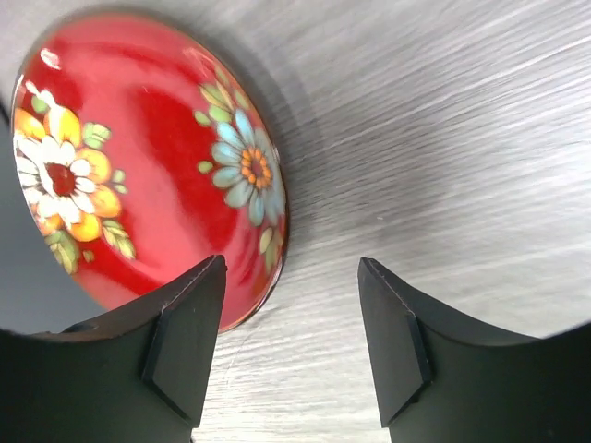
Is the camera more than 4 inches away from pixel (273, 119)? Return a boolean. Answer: True
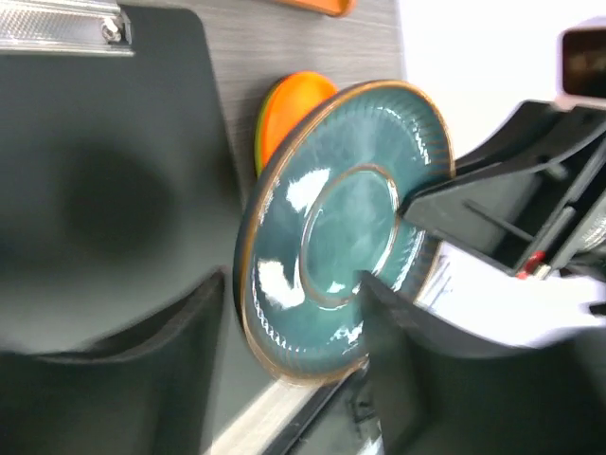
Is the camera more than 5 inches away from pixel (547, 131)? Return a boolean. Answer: True
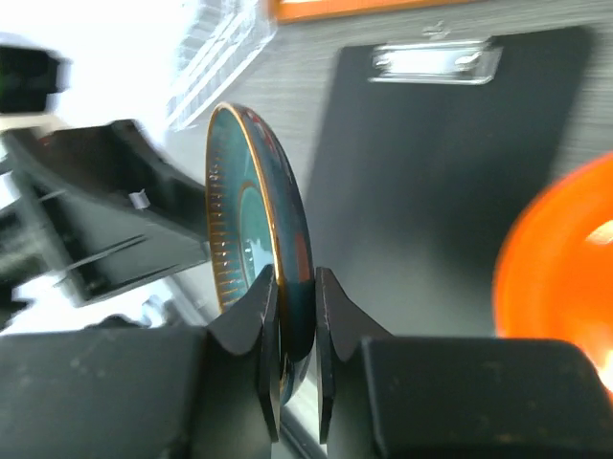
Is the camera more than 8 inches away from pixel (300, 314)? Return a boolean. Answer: False
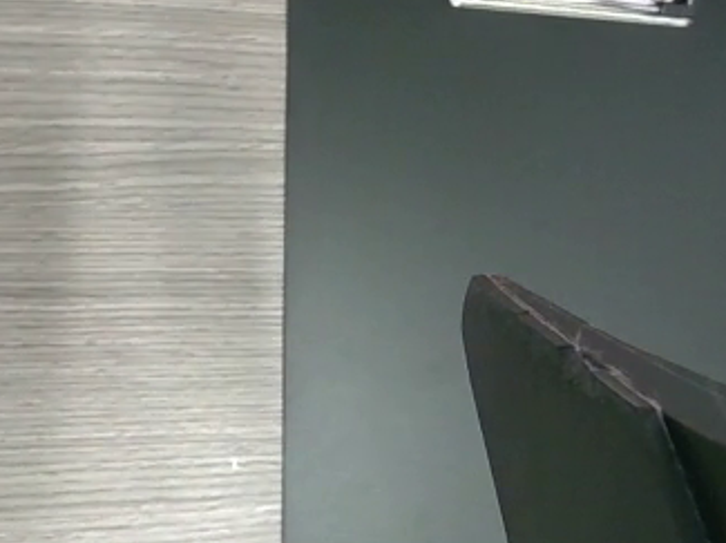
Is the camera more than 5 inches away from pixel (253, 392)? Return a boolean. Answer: True
